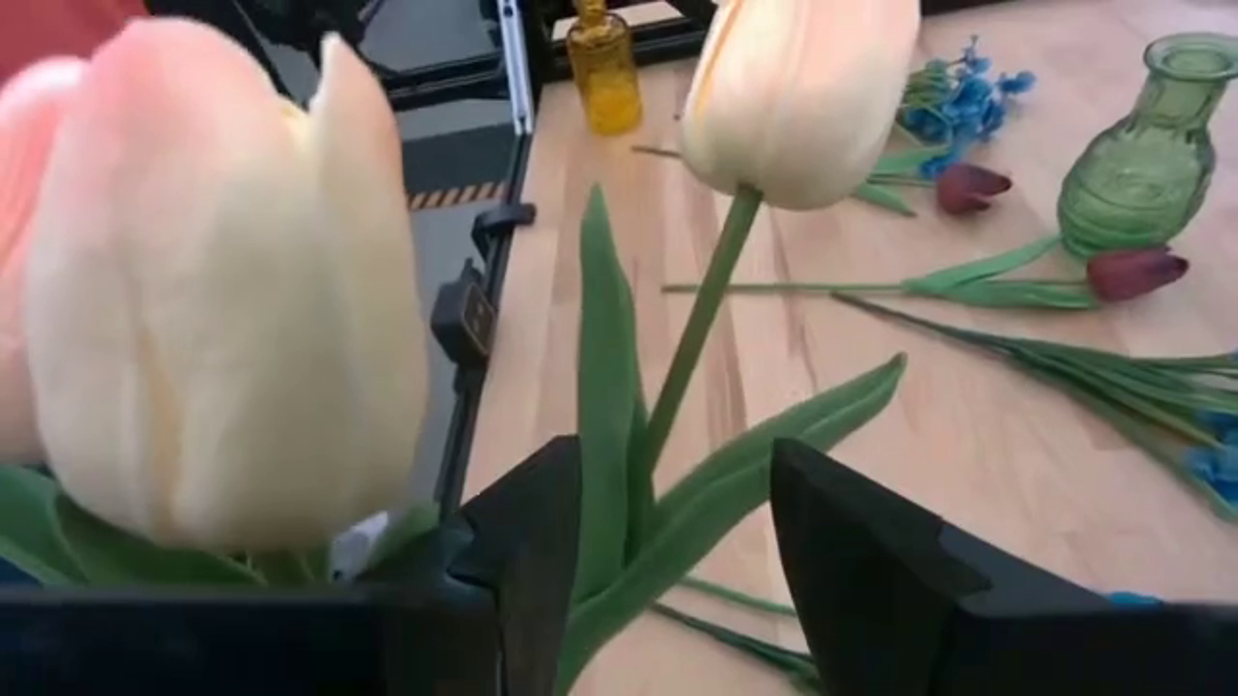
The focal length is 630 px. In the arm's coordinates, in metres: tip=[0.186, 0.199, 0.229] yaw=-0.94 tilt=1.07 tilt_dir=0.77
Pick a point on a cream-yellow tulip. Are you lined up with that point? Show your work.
Cream-yellow tulip: pixel (225, 329)
Spot straight below the gripper: below the picture
Offset right in the picture ≈ -0.024 m
Offset up in the picture ≈ -0.023 m, after correcting for the viewing angle (in raw pixels, the point is above the landing spot)
Picture right, in the arm's axes = (cos(yaw), sin(yaw)) = (cos(-0.94), sin(-0.94)) = (0.590, -0.808)
Picture up, in the arm's axes = (-sin(yaw), cos(yaw)) = (0.808, 0.590)
Move = offset right * picture right + offset up * picture up = -0.024 * (0.590, -0.808) + (-0.023) * (0.808, 0.590) = (-0.033, 0.006) m
New position = tip + move = (0.186, 0.199) + (-0.033, 0.006) = (0.153, 0.205) m
Length of the move = sqrt((-0.033)^2 + 0.006^2) = 0.034 m
Lined up (within 0.02 m)? 0.034 >= 0.02, so no
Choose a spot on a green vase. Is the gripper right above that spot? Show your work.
Green vase: pixel (1142, 173)
Spot straight below the gripper: below the picture
Offset right in the picture ≈ 0.264 m
Offset up in the picture ≈ 0.268 m
Picture right, in the arm's axes = (cos(yaw), sin(yaw)) = (cos(-0.94), sin(-0.94)) = (0.590, -0.808)
Picture up, in the arm's axes = (-sin(yaw), cos(yaw)) = (0.808, 0.590)
Move = offset right * picture right + offset up * picture up = 0.264 * (0.590, -0.808) + 0.268 * (0.808, 0.590) = (0.372, -0.055) m
New position = tip + move = (0.186, 0.199) + (0.372, -0.055) = (0.558, 0.144) m
Length of the move = sqrt(0.372^2 + (-0.055)^2) = 0.376 m
Lined up (within 0.02 m)? 0.376 >= 0.02, so no
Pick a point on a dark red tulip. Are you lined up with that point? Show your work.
Dark red tulip: pixel (1132, 271)
Spot straight below the gripper: below the picture
Offset right in the picture ≈ 0.252 m
Offset up in the picture ≈ 0.226 m
Picture right, in the arm's axes = (cos(yaw), sin(yaw)) = (cos(-0.94), sin(-0.94)) = (0.590, -0.808)
Picture up, in the arm's axes = (-sin(yaw), cos(yaw)) = (0.808, 0.590)
Move = offset right * picture right + offset up * picture up = 0.252 * (0.590, -0.808) + 0.226 * (0.808, 0.590) = (0.331, -0.070) m
New position = tip + move = (0.186, 0.199) + (0.331, -0.070) = (0.517, 0.129) m
Length of the move = sqrt(0.331^2 + (-0.070)^2) = 0.338 m
Lined up (within 0.02 m)? 0.338 >= 0.02, so no
